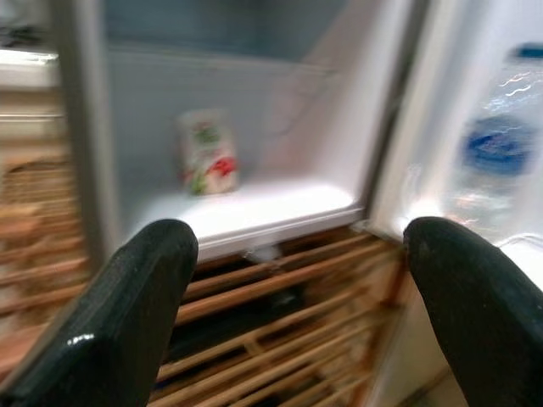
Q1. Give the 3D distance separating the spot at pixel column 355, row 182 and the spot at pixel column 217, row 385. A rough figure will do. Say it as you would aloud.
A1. fourteen inches

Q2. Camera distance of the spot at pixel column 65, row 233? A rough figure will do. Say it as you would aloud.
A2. eighteen inches

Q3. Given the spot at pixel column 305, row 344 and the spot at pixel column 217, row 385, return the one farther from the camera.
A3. the spot at pixel column 305, row 344

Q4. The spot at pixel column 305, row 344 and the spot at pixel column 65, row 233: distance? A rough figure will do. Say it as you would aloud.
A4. sixteen inches

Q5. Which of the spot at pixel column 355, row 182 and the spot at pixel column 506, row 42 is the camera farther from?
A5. the spot at pixel column 355, row 182

